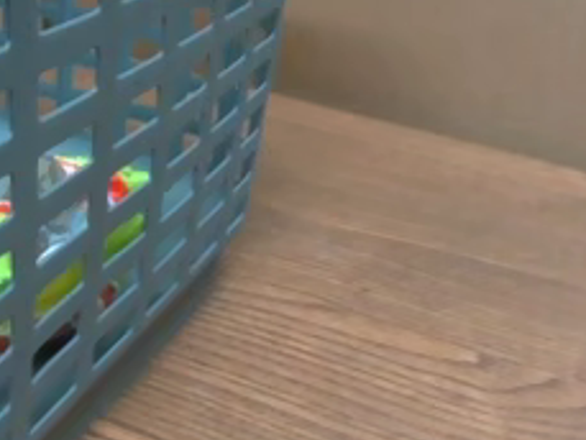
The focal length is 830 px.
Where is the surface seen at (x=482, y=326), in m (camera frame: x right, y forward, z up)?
(0.098, 0.424, -0.055)

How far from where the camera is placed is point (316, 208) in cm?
52.2

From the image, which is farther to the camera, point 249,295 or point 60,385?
point 249,295

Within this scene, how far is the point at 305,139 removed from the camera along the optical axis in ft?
2.008

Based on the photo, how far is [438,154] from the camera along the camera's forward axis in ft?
1.988

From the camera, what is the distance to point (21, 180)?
0.234 metres

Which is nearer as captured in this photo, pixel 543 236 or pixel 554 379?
pixel 554 379

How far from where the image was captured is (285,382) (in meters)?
0.377

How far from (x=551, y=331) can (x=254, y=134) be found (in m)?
0.184

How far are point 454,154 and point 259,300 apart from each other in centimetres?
24.0

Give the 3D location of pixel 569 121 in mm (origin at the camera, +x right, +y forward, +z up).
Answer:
(205, 602, 73)

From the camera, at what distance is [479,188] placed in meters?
0.564

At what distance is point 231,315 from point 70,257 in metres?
0.161

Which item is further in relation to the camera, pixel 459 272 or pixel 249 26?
pixel 459 272

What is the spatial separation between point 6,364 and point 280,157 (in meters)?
0.346

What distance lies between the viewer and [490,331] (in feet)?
1.385

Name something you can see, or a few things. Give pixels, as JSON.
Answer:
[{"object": "basket", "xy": [49, 98]}]

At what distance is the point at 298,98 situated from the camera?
0.691 meters
